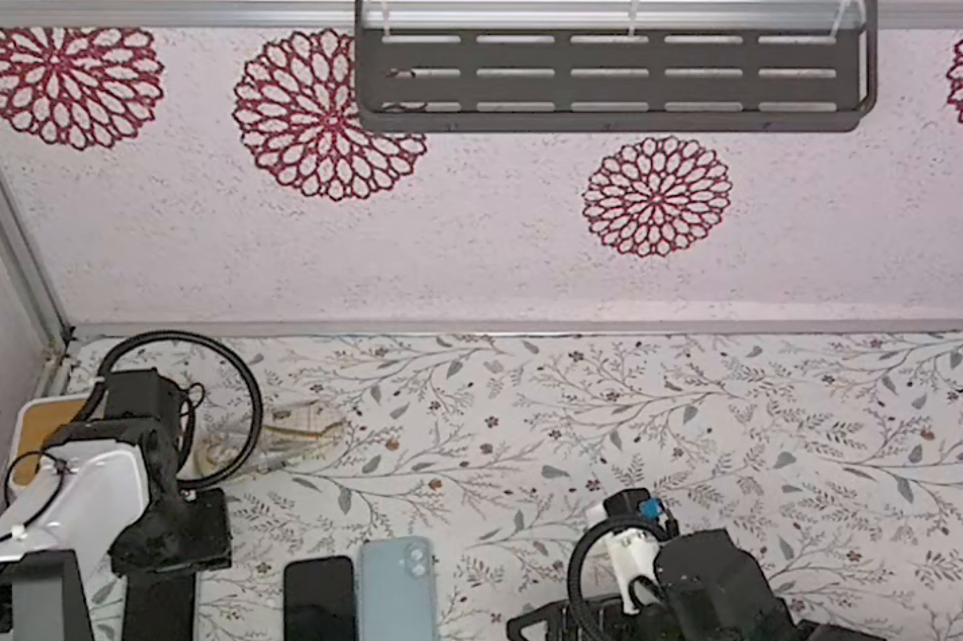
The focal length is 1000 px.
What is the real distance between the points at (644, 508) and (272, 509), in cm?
46.6
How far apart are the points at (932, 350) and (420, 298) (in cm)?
63.5
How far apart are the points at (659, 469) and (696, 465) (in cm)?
4.1
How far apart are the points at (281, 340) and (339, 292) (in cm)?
9.4
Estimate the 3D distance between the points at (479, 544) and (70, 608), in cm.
56.8
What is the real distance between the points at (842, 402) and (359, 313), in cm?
59.5
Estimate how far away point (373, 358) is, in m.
1.215
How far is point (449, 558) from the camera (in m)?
1.036
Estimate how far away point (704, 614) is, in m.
0.656
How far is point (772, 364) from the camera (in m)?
1.207
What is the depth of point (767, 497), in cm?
108.6
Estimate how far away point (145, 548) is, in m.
0.837
